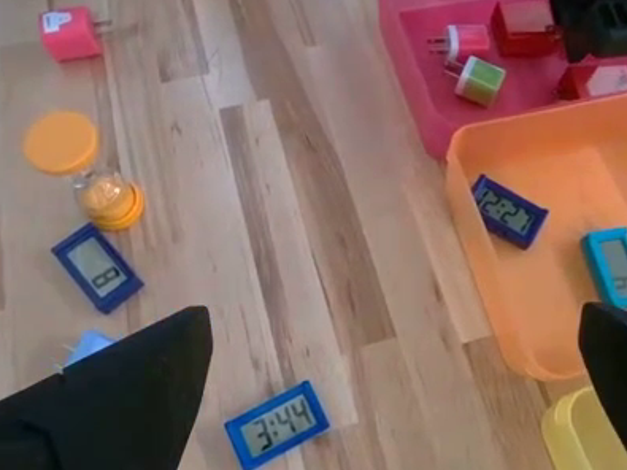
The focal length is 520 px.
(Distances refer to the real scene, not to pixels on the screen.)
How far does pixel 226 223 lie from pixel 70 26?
217mm

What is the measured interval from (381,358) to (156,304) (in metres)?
0.170

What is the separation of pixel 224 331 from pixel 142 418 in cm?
30.7

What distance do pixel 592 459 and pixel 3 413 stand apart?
0.384 m

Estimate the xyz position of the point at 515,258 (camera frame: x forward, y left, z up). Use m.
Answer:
(0.397, -0.160, -0.018)

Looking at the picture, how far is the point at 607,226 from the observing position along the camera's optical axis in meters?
0.404

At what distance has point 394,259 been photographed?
1.311ft

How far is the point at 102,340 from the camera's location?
0.356m

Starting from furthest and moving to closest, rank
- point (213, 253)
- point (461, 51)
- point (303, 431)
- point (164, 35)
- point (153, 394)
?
point (164, 35) > point (461, 51) > point (213, 253) > point (303, 431) > point (153, 394)

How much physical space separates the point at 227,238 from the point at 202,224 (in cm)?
2.4

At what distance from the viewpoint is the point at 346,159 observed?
17.07 inches

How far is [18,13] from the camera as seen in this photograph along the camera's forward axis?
1.633ft

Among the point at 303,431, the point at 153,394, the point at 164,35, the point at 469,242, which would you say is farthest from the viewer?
the point at 164,35

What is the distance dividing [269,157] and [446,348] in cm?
21.0

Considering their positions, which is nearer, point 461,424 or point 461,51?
point 461,424

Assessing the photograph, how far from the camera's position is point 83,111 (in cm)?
45.5

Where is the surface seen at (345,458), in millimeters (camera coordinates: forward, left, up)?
(347, -22, -151)

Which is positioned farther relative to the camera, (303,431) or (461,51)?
(461,51)

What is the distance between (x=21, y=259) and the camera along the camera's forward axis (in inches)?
15.96

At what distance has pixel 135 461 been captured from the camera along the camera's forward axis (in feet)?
0.259

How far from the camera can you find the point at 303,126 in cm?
44.7

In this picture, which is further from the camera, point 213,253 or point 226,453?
point 213,253

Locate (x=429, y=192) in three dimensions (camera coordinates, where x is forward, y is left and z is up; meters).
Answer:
(0.420, -0.096, 0.035)
